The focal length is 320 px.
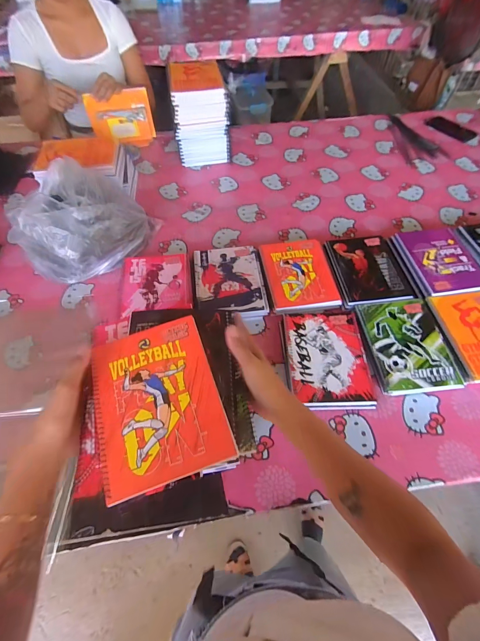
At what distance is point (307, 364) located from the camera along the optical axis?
0.622 m

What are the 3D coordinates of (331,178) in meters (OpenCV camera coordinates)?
(0.292, -0.452, 1.012)

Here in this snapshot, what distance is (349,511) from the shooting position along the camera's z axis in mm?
372

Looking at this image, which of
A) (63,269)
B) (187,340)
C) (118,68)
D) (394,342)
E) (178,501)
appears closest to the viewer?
(187,340)

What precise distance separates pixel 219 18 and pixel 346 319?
7.793 feet

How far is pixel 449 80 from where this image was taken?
67.20 inches

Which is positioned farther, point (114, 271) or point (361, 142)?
point (361, 142)

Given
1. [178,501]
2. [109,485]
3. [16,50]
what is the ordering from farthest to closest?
[16,50], [178,501], [109,485]

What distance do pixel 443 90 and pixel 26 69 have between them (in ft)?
6.602

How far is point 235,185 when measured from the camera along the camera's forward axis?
0.998 m

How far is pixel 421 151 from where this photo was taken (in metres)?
1.095

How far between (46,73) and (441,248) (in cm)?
140.2

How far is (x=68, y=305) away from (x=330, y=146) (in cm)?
98.2

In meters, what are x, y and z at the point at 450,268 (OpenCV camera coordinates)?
(0.494, -0.123, 0.745)

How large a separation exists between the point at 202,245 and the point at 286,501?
2.025 ft

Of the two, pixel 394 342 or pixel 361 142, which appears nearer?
pixel 394 342

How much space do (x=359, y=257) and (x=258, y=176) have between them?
0.466m

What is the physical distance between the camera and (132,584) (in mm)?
1181

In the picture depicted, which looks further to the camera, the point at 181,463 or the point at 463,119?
the point at 463,119

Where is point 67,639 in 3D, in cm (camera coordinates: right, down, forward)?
(-59.8, 110.6, 109.9)

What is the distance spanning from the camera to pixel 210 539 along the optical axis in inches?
48.89

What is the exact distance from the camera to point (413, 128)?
1.190 meters

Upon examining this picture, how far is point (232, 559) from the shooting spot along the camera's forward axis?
119.4 centimetres
